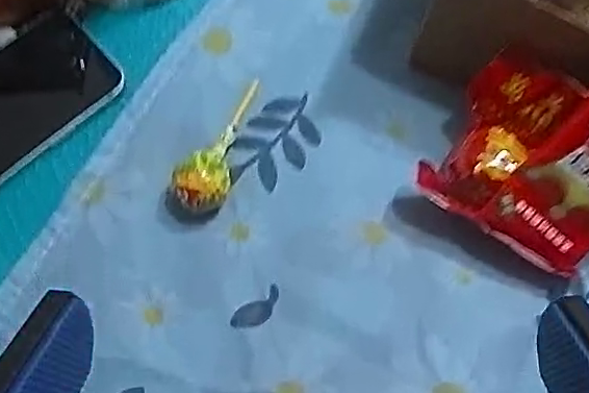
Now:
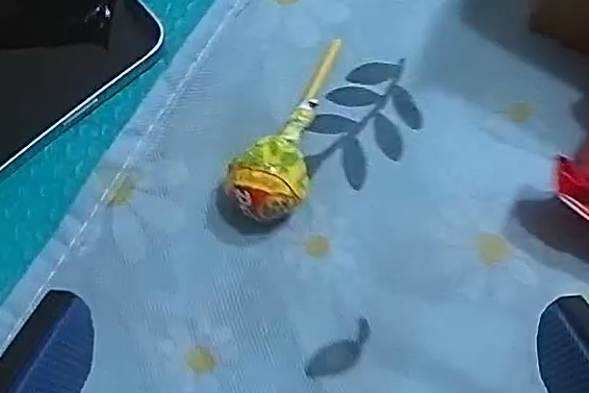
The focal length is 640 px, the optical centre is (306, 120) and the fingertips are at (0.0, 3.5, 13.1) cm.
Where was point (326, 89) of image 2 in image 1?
[246, 118]
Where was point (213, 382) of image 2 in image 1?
[163, 331]
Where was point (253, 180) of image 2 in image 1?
[189, 181]
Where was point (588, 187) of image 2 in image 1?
[446, 183]
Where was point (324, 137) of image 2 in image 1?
[244, 153]
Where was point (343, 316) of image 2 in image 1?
[260, 283]
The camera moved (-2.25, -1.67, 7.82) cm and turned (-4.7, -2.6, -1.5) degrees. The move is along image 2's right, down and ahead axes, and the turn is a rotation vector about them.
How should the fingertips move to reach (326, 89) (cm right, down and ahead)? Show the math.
Match in image 1: (246, 118)
Lens distortion: small
Without the rotation = (246, 118) rotated by (4.7, 2.6, 1.5) degrees = (276, 64)
Shift in x = 276 - 326 = -50 px
Pixels from centre = 276 - 306 = -30 px
Depth = (focal length * move right - pixels from centre * move ahead) / shift = (640 * (-2.25) - (-30) * 7.82) / (-50) = (-1440 - (-234.6)) / (-50) = -1205.4 / (-50) = 24.1 cm
Right of the camera = (x - centre x) * depth / focal length = (326 - 306) * 24.1 / 640 = 0.8 cm
Down from the camera = (y - centre y) * depth / focal length = (89 - 120) * 24.1 / 640 = -1.2 cm
From the fingertips = (right, down, depth) - fingertips = (0.8, -1.2, 24.1) - (0.0, 3.5, 13.1) = (0.8, -4.7, 11.0) cm
Between the fingers? no
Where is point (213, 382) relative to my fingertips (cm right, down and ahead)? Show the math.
Match in image 1: (163, 331)
Lens distortion: large, but it mostly cancels out here
Without the rotation = (163, 331) rotated by (4.7, 2.6, 1.5) degrees = (191, 269)
Shift in y = 269 - 382 = -113 px
Pixels from centre = 269 - 120 = 149 px
Depth = (focal length * move down - pixels from centre * move ahead) / shift = (640 * (-1.67) - 149 * 7.82) / (-113) = (-1068.8 - 1165.18) / (-113) = -2233.98 / (-113) = 19.8 cm
Right of the camera ≈ -3.1 cm
Down from the camera ≈ 8.6 cm
From the fingertips = (right, down, depth) - fingertips = (-3.1, 8.6, 19.8) - (0.0, 3.5, 13.1) = (-3.1, 5.1, 6.7) cm
Between the fingers? no
